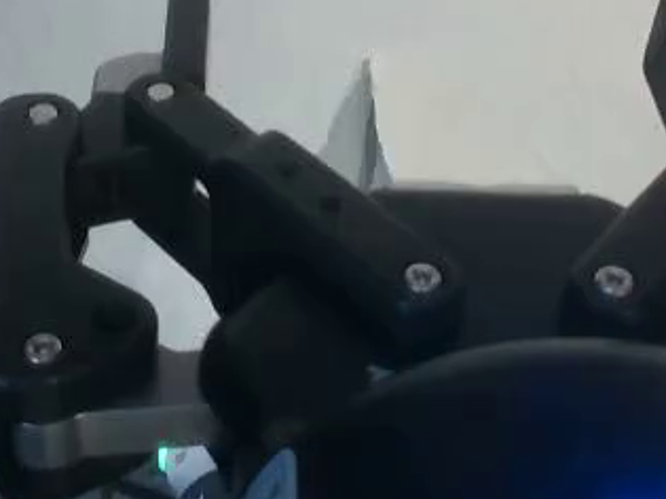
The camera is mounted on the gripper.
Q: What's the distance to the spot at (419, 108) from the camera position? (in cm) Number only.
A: 72.5
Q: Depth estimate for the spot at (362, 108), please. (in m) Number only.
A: 0.720
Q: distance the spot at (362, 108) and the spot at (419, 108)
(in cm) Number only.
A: 3.3
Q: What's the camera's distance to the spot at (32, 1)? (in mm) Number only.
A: 661
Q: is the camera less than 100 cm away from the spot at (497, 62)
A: Yes.
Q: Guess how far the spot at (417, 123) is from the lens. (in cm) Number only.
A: 73.4
